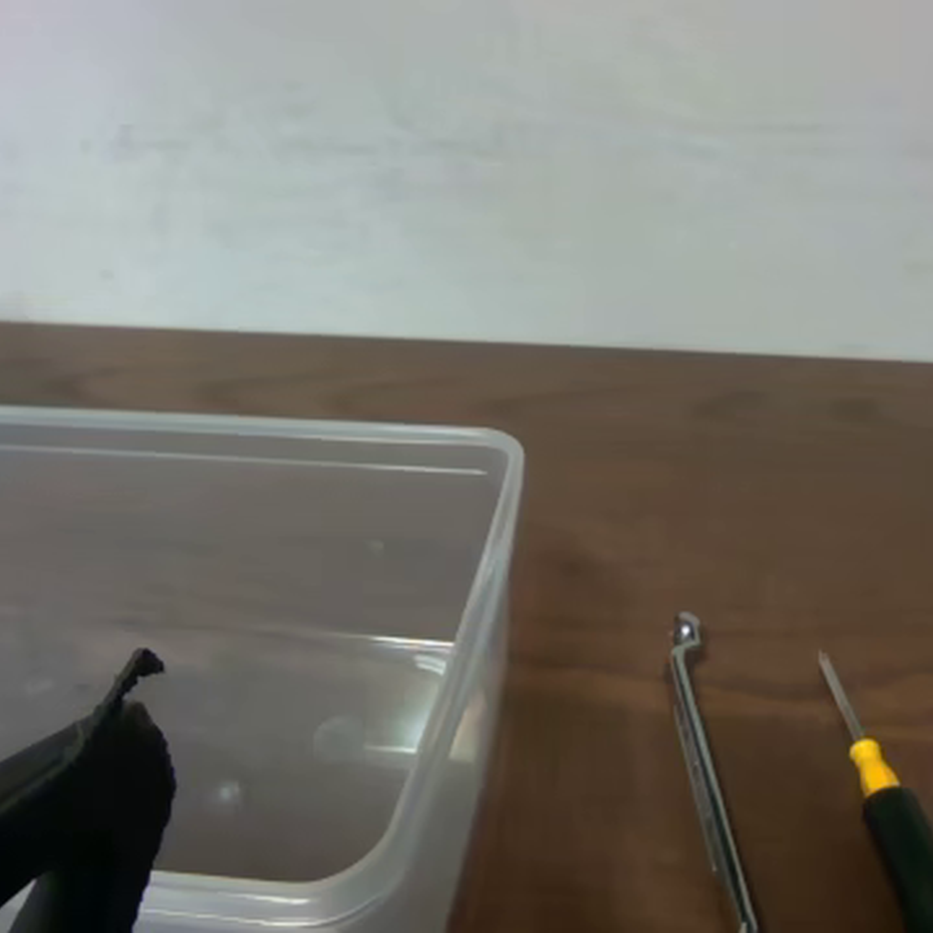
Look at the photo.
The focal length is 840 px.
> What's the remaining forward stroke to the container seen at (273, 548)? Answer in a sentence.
Depth-wise, along the approach, the container seen at (273, 548) lies in front of the fingers by 227 millimetres.
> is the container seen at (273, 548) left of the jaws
Yes
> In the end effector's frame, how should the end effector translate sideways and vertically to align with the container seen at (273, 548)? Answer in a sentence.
Aligning the claw with the container seen at (273, 548) in the gripper's frame takes 120 millimetres to the left and 104 millimetres down.
